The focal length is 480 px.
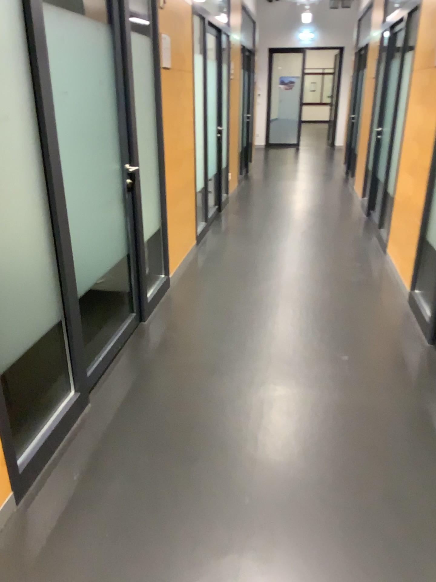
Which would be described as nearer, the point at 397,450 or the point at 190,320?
the point at 397,450

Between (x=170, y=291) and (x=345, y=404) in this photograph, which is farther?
(x=170, y=291)

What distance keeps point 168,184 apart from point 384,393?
207 centimetres

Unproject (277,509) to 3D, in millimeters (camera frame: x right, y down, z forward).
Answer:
(222, 829, 1768)

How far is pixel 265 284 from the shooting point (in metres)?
3.81

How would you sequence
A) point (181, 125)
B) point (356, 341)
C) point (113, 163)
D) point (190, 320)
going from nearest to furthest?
point (113, 163) < point (356, 341) < point (190, 320) < point (181, 125)

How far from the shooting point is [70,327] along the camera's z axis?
2.16 meters

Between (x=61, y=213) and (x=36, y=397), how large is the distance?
938 millimetres

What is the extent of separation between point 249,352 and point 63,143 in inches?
60.7

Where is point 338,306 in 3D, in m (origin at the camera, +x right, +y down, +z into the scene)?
(0.86, 0.16, 3.40)

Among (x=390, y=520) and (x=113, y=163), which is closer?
(x=390, y=520)

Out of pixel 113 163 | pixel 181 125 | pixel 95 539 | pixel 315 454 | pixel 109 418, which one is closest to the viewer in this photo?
pixel 95 539

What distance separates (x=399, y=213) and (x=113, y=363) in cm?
264

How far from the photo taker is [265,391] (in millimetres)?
2473

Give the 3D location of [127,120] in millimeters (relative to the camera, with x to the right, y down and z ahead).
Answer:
(-497, -907, 2648)

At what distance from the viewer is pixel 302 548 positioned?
63.7 inches

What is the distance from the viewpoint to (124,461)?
1994mm

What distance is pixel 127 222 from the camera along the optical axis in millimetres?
2865

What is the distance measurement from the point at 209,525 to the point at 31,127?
5.17 ft

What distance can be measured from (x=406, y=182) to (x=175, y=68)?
200 centimetres

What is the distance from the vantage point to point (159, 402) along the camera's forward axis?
7.82 ft

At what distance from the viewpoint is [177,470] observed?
195 cm

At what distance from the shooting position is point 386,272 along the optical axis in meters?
4.04
